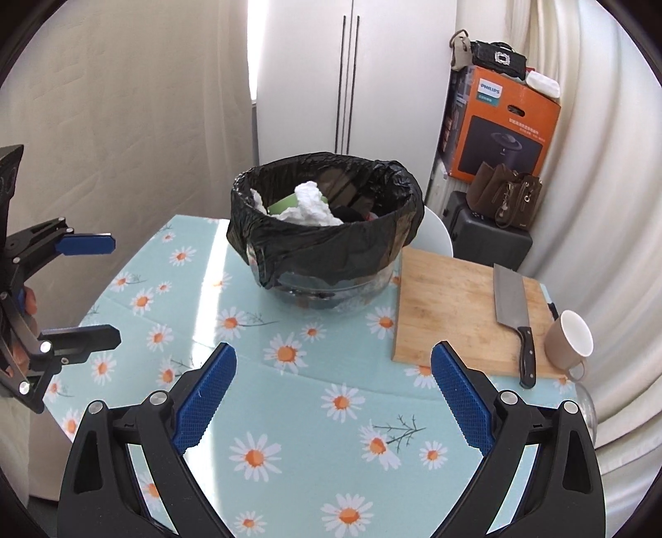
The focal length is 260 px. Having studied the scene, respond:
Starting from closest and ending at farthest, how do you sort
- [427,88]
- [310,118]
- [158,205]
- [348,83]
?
[158,205] → [427,88] → [348,83] → [310,118]

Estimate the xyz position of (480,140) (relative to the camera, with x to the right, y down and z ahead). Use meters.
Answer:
(0.622, -0.556, 0.808)

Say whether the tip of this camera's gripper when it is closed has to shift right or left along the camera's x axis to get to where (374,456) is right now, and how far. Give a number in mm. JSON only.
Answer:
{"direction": "right", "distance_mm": 52}

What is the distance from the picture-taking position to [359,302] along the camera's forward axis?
0.379 metres

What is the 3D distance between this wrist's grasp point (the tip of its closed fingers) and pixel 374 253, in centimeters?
17.4

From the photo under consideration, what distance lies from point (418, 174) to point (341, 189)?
39.83 inches

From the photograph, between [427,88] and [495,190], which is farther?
[427,88]

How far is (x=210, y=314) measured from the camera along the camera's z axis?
1.259 feet

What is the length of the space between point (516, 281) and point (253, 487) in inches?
23.34

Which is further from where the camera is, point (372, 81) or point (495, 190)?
point (372, 81)

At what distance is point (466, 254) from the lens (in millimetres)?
940

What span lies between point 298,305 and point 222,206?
996 millimetres

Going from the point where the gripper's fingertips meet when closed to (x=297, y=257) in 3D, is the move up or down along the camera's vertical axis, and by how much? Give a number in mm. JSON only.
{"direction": "up", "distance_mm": 56}

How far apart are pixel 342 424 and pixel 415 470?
0.114 metres

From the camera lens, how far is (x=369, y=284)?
1.105ft

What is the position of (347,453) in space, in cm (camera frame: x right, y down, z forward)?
(2.1, 21.3, 25.1)

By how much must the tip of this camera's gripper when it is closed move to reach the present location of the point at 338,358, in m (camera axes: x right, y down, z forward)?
(0.011, 0.080, 0.216)

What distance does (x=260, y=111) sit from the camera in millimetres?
1168

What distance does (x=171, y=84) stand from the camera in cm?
56.6

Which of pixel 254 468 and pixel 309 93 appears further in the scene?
pixel 309 93

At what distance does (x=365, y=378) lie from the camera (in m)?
0.325

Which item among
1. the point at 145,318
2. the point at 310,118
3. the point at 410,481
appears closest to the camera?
the point at 410,481

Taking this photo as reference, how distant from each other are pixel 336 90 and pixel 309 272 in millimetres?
1184

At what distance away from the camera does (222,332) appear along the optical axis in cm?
36.3

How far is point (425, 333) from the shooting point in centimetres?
36.0

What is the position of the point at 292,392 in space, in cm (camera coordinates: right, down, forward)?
(-4.9, 15.3, 30.6)

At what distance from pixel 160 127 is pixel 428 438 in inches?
41.89
